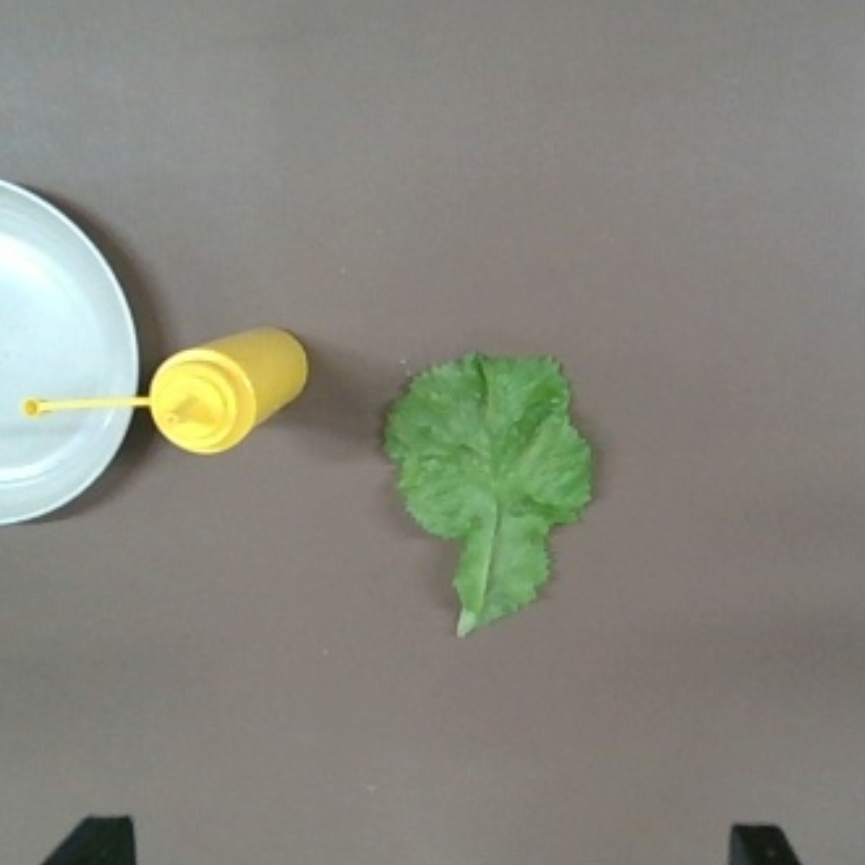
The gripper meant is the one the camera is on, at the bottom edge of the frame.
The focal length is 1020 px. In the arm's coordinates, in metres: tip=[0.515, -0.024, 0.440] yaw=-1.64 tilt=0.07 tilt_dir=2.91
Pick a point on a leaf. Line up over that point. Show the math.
Leaf: pixel (492, 461)
Spot straight below the gripper: (490, 445)
Error right in the image ≈ 0.001 m
Error up in the image ≈ -0.009 m
Image right, in the arm's axes = (cos(yaw), sin(yaw)) = (cos(-1.64), sin(-1.64)) = (-0.069, -0.998)
Image up, in the arm's axes = (-sin(yaw), cos(yaw)) = (0.998, -0.069)
Move = error right × image right + error up × image up = 0.001 × (-0.069, -0.998) + (-0.009) × (0.998, -0.069) = (-0.009, 0.000) m
Goal = tip + move = (0.515, -0.024) + (-0.009, 0.000) = (0.506, -0.024) m
Distance to move = √((-0.009)² + 0.000²) = 0.009 m
Lined up before moving (within 0.02 m)? 0.009 < 0.02, so yes
